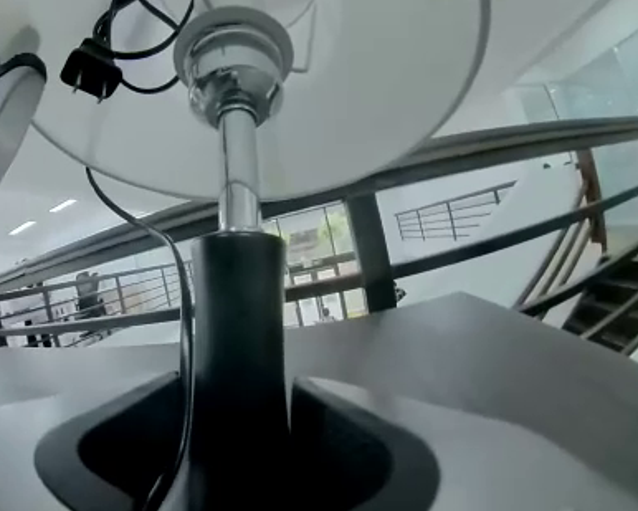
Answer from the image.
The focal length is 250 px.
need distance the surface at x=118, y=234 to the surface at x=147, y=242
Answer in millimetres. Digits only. 93
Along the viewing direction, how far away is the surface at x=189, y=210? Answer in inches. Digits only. 20.0
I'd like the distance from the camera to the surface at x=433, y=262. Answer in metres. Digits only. 0.569
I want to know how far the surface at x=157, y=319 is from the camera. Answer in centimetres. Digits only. 55.3
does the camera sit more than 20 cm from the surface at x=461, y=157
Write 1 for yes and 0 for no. 1
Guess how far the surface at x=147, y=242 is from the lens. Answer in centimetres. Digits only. 51.1
